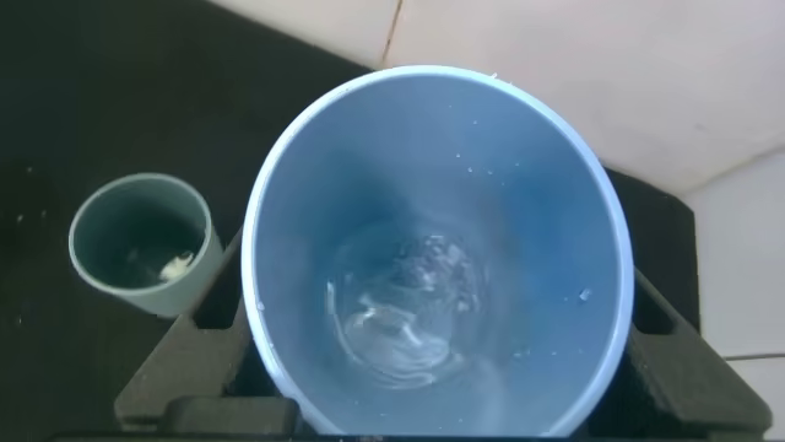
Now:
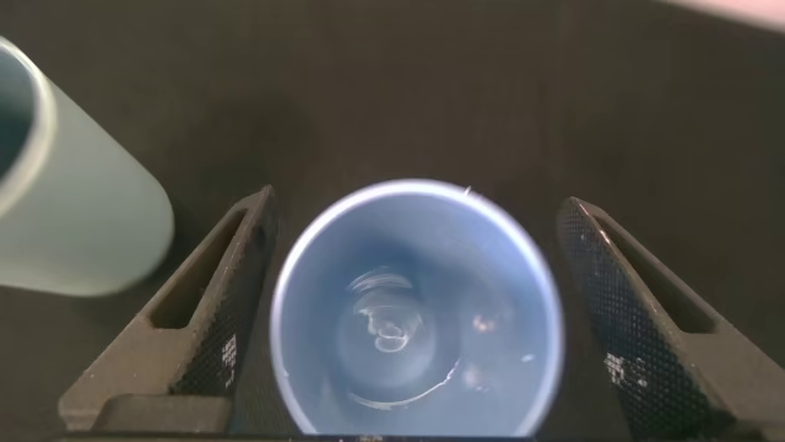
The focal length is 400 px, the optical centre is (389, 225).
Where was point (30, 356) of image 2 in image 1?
[127, 354]
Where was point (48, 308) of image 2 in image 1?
[139, 323]
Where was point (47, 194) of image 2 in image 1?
[201, 263]
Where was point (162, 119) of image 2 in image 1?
[218, 201]
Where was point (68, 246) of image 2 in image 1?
[193, 288]
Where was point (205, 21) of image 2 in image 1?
[249, 134]
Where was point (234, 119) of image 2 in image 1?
hidden
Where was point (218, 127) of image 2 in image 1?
hidden
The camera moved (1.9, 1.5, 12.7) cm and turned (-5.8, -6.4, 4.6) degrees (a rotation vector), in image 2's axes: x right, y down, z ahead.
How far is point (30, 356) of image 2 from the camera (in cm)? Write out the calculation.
Same point in image 1: (127, 354)
Lens distortion: small
Corrected for the turn = (127, 354) rotated by (5.8, 6.4, -4.6) degrees = (201, 321)
Shift in x = 201 - 30 = 171 px
Pixels from centre = 201 - 389 = -188 px
Depth = (focal length × move right - pixels from centre × move ahead) / shift = (400 × 1.9 - (-188) × 12.7) / 171 = (760 - (-2387.6)) / 171 = 3147.6 / 171 = 18.4 cm
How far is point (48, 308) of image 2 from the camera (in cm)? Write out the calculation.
Same point in image 1: (139, 323)
Lens distortion: small
Corrected for the turn = (139, 323) rotated by (5.8, 6.4, -4.6) degrees = (208, 293)
Shift in x = 208 - 48 = 160 px
Pixels from centre = 208 - 389 = -181 px
Depth = (focal length × move right - pixels from centre × move ahead) / shift = (400 × 1.9 - (-181) × 12.7) / 160 = (760 - (-2298.7)) / 160 = 3058.7 / 160 = 19.1 cm
